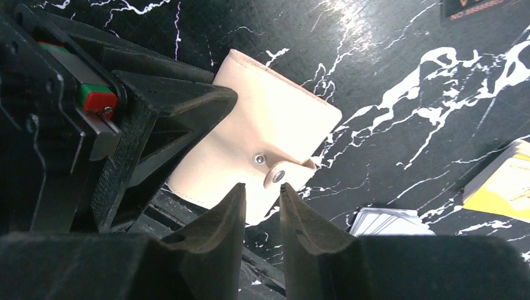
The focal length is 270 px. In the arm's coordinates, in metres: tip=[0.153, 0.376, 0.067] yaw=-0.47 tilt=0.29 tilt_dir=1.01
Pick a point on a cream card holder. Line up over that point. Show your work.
Cream card holder: pixel (256, 149)
Spot straight below the gripper: (260, 155)
Error right in the picture: about -0.003 m
Error up in the picture: about 0.004 m
Picture right, in the arm's axes = (cos(yaw), sin(yaw)) = (cos(-0.47), sin(-0.47)) = (0.892, -0.453)
Picture up, in the arm's axes = (-sin(yaw), cos(yaw)) = (0.453, 0.892)
Move = error right * picture right + error up * picture up = -0.003 * (0.892, -0.453) + 0.004 * (0.453, 0.892) = (-0.001, 0.005) m
New position = tip + move = (0.153, 0.376) + (-0.001, 0.005) = (0.152, 0.381) m
Length of the move = sqrt((-0.001)^2 + 0.005^2) = 0.005 m
Lined up already (within 0.02 m)? 0.005 < 0.02, so yes
